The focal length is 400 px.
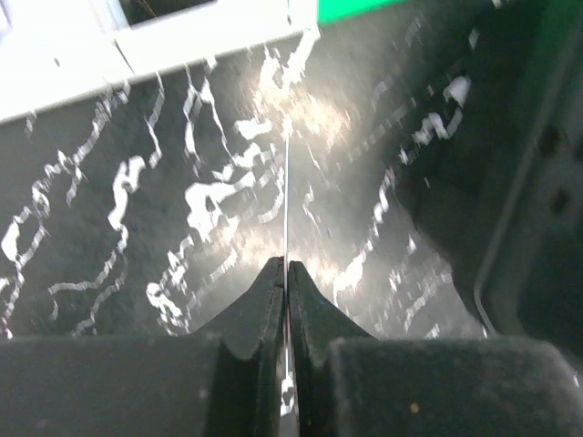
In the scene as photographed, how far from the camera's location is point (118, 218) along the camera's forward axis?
268 millimetres

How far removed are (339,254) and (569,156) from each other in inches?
6.38

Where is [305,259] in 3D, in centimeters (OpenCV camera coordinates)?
(1.1, 3.1, 29.9)

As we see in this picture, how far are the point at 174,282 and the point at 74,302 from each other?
7.2cm

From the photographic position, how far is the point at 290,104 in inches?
10.30

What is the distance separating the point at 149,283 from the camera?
0.286 m

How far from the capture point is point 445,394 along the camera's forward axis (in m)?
0.030

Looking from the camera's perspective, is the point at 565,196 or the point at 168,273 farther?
the point at 168,273

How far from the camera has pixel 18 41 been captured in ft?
0.718

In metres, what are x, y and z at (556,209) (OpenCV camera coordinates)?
(0.126, -0.004, 0.185)

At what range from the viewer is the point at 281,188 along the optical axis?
27.9cm

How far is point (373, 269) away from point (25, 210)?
25.0 cm

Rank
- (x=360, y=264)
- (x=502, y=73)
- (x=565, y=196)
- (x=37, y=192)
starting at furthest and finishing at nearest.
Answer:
(x=360, y=264) > (x=37, y=192) > (x=502, y=73) > (x=565, y=196)

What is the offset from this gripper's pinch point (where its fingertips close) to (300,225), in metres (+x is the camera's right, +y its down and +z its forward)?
(0.009, -0.014, 0.140)

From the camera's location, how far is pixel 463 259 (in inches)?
8.75

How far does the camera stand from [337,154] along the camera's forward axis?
0.909ft

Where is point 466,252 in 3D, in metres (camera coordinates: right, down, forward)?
(0.099, 0.019, 0.220)

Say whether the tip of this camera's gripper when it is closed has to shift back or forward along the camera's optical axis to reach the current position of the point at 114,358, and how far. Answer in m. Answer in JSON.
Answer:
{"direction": "back", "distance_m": 0.117}

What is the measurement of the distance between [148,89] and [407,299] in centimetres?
25.0

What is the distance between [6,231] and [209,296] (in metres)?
0.142

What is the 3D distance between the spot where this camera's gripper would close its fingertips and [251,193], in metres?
0.135

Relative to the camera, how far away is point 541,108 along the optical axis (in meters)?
0.184

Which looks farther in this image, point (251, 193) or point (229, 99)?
point (251, 193)

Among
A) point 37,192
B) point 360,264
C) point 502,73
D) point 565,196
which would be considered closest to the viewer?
point 565,196

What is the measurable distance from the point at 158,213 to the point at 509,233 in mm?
214

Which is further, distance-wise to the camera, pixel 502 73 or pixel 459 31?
pixel 459 31

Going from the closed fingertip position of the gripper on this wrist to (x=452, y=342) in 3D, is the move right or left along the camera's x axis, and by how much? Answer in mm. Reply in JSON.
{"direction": "right", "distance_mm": 16}
